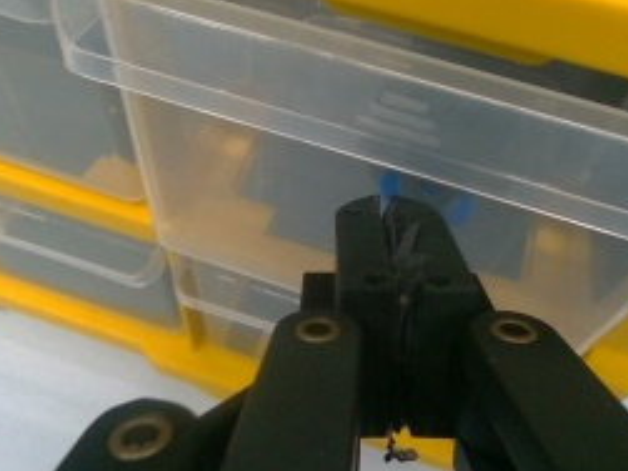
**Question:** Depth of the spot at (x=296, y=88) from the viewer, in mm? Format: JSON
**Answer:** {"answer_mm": 94}

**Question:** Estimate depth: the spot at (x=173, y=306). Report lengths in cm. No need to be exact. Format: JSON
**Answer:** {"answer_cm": 22}

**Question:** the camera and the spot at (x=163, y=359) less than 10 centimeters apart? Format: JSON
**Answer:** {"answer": false}

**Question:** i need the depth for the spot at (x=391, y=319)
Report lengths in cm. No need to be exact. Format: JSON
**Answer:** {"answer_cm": 8}

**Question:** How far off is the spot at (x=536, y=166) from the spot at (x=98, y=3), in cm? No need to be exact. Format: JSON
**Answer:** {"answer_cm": 8}

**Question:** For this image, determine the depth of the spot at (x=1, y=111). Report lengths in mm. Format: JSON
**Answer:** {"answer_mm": 149}

